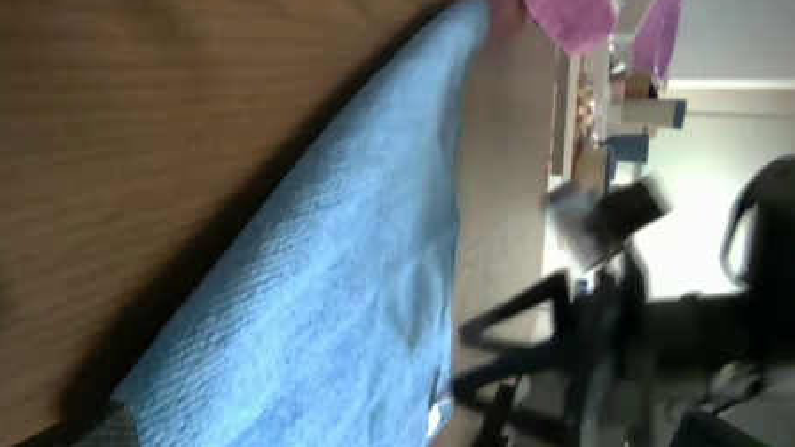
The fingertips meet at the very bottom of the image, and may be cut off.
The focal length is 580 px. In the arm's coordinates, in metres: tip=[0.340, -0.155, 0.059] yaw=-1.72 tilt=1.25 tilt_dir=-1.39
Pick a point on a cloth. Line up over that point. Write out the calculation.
Cloth: pixel (284, 380)
Going straight down, the gripper lands at: (65, 371)
Offset right in the image ≈ 0.069 m
Offset up in the image ≈ -0.028 m
Image right, in the arm's axes = (cos(yaw), sin(yaw)) = (cos(-1.72), sin(-1.72)) = (-0.149, -0.989)
Image up, in the arm's axes = (-sin(yaw), cos(yaw)) = (0.989, -0.149)
Move = offset right × image right + offset up × image up = 0.069 × (-0.149, -0.989) + (-0.028) × (0.989, -0.149) = (-0.038, -0.064) m
Goal = tip + move = (0.340, -0.155) + (-0.038, -0.064) = (0.302, -0.219) m
Length of the move = √((-0.038)² + (-0.064)²) = 0.074 m
Lined up already (within 0.02 m)? 0.074 ≥ 0.02, so no
